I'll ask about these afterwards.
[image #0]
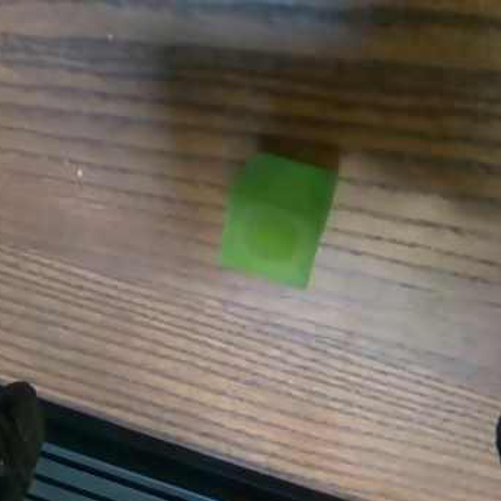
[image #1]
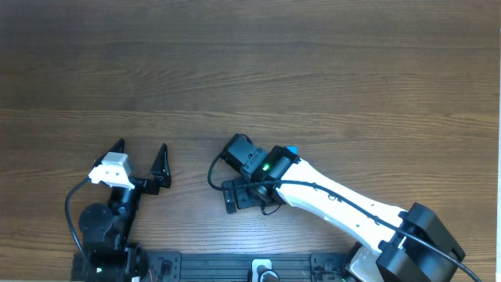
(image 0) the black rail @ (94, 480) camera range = 9.0 inches
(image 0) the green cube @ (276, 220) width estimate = 1.0 inches
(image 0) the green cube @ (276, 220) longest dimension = 1.4 inches
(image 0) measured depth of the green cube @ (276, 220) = 4.8 inches
